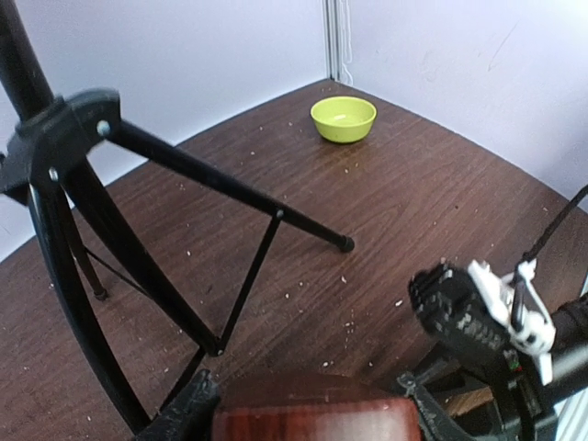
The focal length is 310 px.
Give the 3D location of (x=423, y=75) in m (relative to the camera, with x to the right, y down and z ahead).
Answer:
(0.269, -0.341, 0.592)

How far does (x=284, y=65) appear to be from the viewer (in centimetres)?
68.1

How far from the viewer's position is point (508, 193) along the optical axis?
418mm

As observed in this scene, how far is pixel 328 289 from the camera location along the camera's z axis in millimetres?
345

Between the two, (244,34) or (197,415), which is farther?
(244,34)

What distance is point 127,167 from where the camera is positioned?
562 mm

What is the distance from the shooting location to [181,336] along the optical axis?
320 mm

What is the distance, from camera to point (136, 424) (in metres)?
0.122

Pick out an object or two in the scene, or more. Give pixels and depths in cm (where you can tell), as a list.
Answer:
- bowl (343, 118)
- metronome (311, 403): 6.3 cm

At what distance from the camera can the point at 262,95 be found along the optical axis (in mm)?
689

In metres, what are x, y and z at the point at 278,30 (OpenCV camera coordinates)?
(-0.053, -0.459, 0.612)

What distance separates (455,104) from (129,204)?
672mm

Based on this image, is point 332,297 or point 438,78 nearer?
point 332,297

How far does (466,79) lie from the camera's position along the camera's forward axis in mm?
513

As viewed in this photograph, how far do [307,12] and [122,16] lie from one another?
430 millimetres

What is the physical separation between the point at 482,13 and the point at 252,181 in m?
0.522

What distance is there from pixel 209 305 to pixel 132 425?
22.4 cm

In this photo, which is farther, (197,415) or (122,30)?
(122,30)
